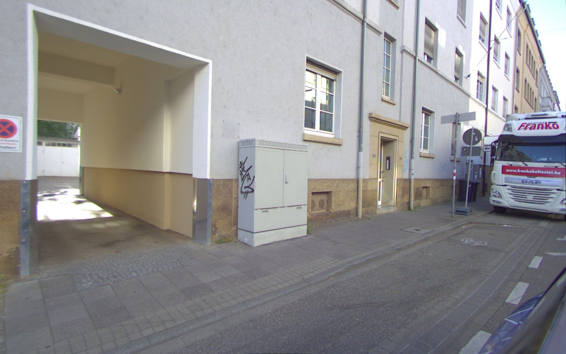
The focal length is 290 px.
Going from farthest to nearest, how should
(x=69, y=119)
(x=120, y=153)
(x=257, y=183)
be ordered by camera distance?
(x=69, y=119) > (x=120, y=153) > (x=257, y=183)

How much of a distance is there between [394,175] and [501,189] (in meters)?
4.22

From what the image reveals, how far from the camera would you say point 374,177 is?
29.3 feet

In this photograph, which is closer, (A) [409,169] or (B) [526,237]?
(B) [526,237]

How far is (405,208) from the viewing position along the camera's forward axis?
1046 centimetres

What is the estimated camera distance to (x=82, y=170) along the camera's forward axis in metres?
12.7

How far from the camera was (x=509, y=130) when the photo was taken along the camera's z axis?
35.1 feet

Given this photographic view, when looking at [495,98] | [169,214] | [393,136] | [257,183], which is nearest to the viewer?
[257,183]

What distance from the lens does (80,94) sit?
1239cm

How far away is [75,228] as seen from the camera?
6.00m

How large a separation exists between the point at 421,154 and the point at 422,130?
0.95 metres

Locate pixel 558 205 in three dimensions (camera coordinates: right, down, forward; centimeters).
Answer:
(914, 101, 958)

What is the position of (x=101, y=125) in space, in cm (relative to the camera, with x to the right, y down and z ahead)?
(-609, -158, 1006)

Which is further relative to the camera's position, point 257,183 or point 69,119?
point 69,119

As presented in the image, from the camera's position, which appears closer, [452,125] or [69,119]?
[69,119]

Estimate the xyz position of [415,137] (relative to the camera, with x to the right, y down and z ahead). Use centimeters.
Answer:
(500, -126, 1072)

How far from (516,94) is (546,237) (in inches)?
930

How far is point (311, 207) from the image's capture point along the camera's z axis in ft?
22.8

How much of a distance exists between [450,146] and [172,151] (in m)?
12.8

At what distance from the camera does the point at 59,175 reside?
79.2 ft

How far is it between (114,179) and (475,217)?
1146 centimetres

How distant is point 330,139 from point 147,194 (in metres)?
4.68

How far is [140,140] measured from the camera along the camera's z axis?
7.26 meters
